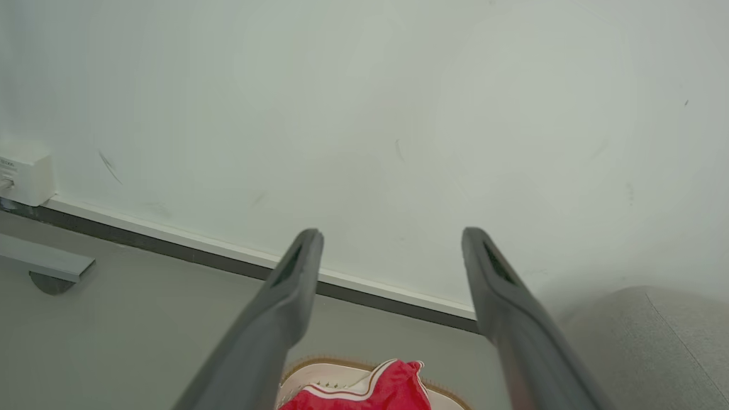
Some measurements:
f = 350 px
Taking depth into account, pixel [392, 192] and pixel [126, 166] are 48.1 cm apart.
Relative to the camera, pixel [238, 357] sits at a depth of 6.7 cm.
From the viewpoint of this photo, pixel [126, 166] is 63.8 cm away.
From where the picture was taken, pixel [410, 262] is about 71.5 cm away.
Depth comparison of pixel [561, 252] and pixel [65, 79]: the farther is pixel [561, 252].
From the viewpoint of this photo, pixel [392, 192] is 63.1 cm away.
